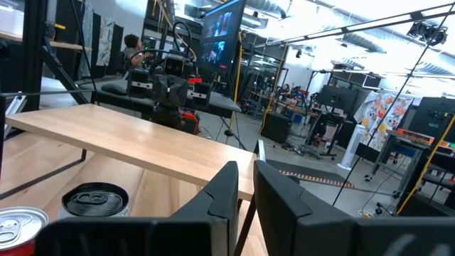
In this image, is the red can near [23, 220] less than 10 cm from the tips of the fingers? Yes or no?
No
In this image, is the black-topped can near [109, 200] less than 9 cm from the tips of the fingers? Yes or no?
No
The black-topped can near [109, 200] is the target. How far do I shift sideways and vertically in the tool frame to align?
Left 11.7 cm / down 7.9 cm
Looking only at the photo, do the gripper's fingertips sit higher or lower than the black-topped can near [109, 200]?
Higher
